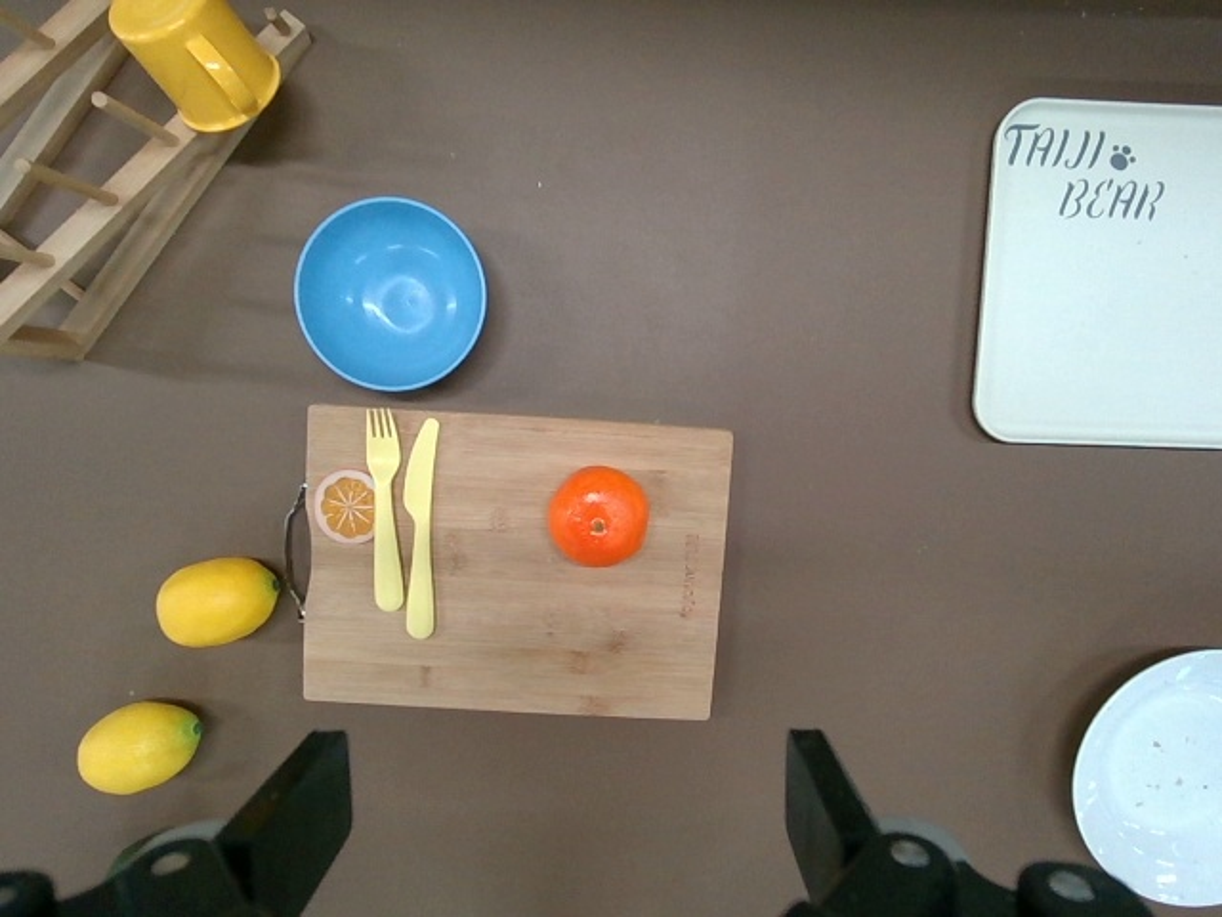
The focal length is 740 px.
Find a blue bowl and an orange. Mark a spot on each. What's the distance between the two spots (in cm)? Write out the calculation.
Blue bowl: at (388, 287), depth ≈ 56.1 cm
Orange: at (600, 507), depth ≈ 52.5 cm
Gap in the image plane ≈ 23.1 cm
Depth gap = 56.1 - 52.5 = 3.6 cm
Distance = √(gap in the image plane² + depth gap²) = √(23.1² + 3.6²) = 23.4 cm
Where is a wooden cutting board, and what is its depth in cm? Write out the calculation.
Pixel: (541, 635)
Edges: (312, 552), (720, 576)
Apparent size = √((720 - 312)² + (576 - 552)²) = 409 px
Actual size ≈ 32.2 cm
Depth = focal length · actual size / apparent size = 740 · 32.2 / 409 = 58.3 cm
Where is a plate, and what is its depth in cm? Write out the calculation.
Pixel: (1100, 291)
Edges: (1097, 445), (1106, 101)
Apparent size = √((1106 - 1097)² + (445 - 101)²) = 344 px
Actual size ≈ 27.2 cm
Depth = focal length · actual size / apparent size = 740 · 27.2 / 344 = 58.5 cm
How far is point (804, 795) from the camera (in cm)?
13.4
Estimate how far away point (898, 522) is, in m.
0.607
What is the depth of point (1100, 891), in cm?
9.3
